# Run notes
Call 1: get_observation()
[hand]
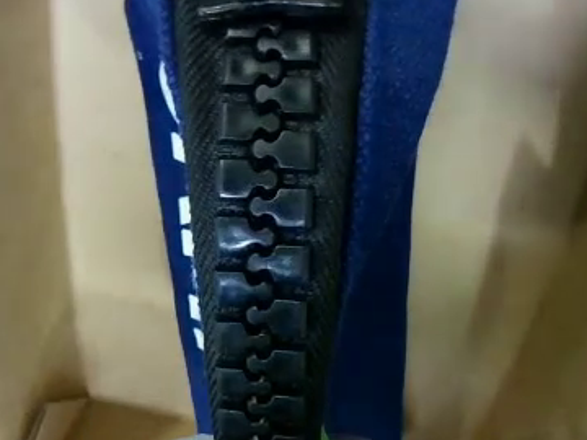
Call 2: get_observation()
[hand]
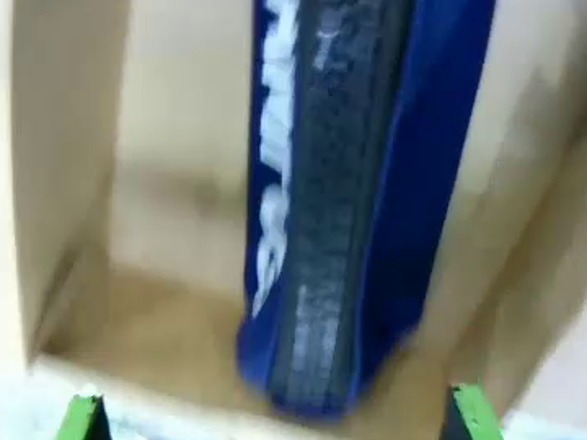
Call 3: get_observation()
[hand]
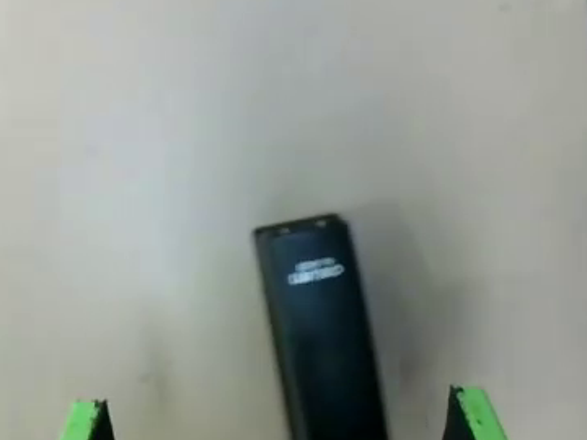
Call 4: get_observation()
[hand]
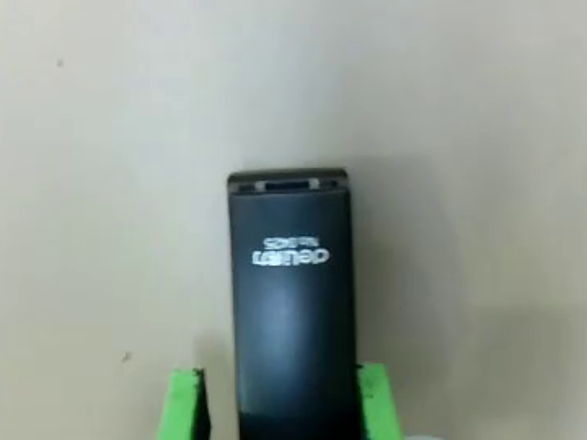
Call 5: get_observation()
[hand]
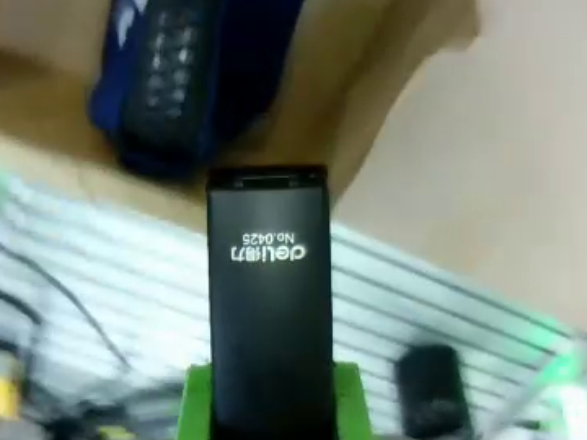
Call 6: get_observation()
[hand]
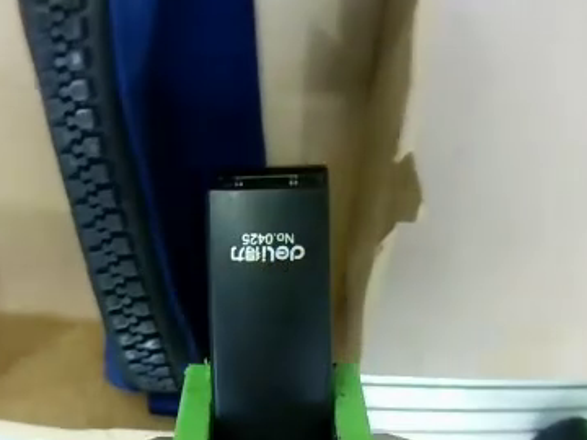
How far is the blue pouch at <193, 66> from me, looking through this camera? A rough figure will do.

The blue pouch at <193, 66> is at a depth of 180 mm.

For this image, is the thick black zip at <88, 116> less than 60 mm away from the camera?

No.

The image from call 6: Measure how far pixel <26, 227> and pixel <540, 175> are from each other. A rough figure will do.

From pixel <26, 227> to pixel <540, 175> it is 246 mm.

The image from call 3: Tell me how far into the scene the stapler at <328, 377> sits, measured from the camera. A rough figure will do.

The distance between the lens and the stapler at <328, 377> is 178 mm.

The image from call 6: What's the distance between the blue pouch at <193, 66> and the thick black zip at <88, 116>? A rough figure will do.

A straight line from the blue pouch at <193, 66> to the thick black zip at <88, 116> would be 43 mm long.

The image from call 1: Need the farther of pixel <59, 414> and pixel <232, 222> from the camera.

Given pixel <59, 414> and pixel <232, 222>, the farther one from the lens is pixel <59, 414>.

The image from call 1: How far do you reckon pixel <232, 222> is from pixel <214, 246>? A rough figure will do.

Going straight from pixel <232, 222> to pixel <214, 246> covers 5 mm.

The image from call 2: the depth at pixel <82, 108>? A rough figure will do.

The camera is separated from pixel <82, 108> by 204 mm.

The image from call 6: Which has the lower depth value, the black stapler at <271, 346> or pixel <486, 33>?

Of the two, the black stapler at <271, 346> and pixel <486, 33>, the one nearest the camera is the black stapler at <271, 346>.

